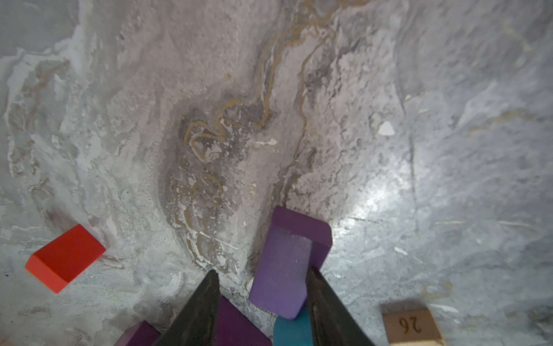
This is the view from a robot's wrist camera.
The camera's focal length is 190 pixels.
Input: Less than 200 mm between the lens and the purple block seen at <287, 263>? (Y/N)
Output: Y
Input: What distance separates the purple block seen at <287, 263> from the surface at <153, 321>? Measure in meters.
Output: It comes to 0.185 m.
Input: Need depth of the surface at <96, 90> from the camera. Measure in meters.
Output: The camera is 0.104 m from the surface at <96, 90>.
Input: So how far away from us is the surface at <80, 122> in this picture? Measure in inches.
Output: The surface at <80, 122> sits about 4.6 in away.
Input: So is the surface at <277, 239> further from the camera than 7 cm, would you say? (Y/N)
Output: Y
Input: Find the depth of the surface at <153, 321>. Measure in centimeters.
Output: I'd estimate 19.4 cm.
